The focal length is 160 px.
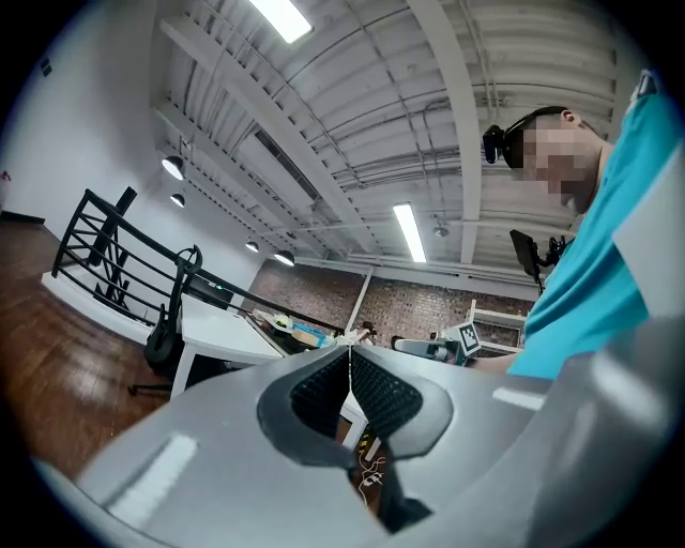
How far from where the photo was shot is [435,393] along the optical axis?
58 millimetres

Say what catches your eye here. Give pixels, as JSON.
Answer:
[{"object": "desk", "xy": [219, 335]}, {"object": "chair", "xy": [168, 321]}]

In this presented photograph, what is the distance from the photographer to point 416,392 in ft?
0.203

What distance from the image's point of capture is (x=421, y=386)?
63mm
